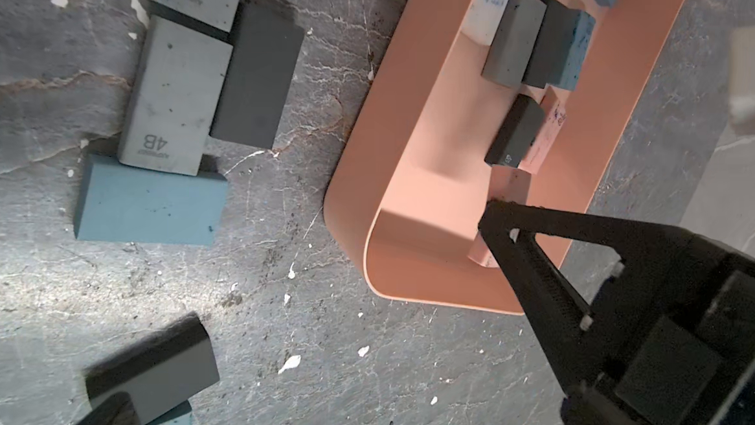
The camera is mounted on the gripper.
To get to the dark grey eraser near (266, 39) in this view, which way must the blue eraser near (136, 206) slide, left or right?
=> right
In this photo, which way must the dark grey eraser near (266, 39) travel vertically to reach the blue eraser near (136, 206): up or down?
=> down
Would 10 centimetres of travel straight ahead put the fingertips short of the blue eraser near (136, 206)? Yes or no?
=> no
